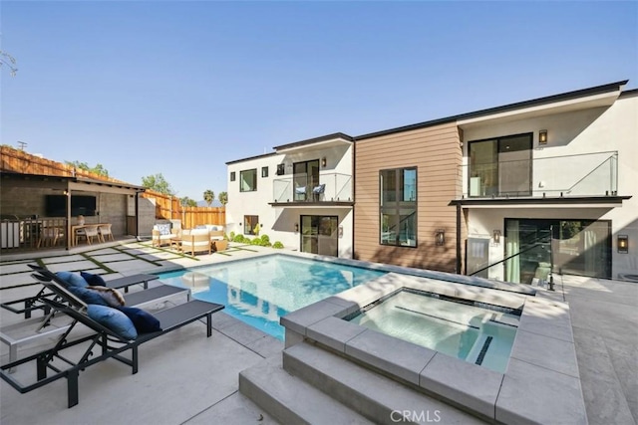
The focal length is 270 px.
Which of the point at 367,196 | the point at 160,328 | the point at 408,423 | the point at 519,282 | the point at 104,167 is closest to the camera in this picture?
the point at 408,423

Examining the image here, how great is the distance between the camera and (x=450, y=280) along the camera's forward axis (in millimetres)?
7984

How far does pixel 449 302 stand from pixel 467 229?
5.14m

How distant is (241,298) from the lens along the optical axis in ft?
23.2

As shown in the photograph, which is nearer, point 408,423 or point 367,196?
point 408,423

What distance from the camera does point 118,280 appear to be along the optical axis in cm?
585

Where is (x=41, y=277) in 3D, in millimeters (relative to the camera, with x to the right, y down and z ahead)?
(-3586, 837, 3506)

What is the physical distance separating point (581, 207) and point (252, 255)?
11461mm

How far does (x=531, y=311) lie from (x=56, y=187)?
16155mm

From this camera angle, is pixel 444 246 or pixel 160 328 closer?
pixel 160 328

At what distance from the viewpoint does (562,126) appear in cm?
801

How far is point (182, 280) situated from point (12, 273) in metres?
4.94

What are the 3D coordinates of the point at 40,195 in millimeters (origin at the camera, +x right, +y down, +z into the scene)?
(-14089, -857, 13727)

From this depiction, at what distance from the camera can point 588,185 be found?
7.36 metres

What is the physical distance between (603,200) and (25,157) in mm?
24236

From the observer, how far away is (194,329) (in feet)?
14.1

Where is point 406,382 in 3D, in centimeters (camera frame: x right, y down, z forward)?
(79, 154, 245)

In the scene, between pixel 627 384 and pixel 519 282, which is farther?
pixel 519 282

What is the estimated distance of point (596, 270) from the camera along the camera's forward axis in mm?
7570

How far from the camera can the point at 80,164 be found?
1645 inches

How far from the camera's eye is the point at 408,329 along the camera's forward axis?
424cm

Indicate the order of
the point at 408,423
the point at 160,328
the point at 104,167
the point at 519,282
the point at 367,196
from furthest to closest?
1. the point at 104,167
2. the point at 367,196
3. the point at 519,282
4. the point at 160,328
5. the point at 408,423

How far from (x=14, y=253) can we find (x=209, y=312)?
12.5 metres
